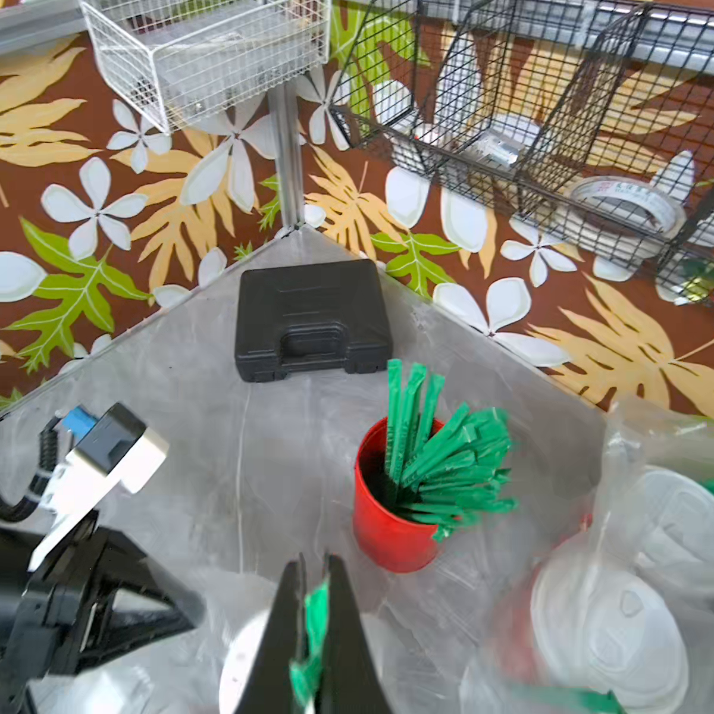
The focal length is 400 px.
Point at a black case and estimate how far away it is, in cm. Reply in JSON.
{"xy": [312, 321], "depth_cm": 60.2}
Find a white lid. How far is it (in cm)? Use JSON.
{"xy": [669, 529], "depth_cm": 29.0}
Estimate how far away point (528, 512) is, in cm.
48.1
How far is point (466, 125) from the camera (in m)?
0.501
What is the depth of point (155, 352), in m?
0.677
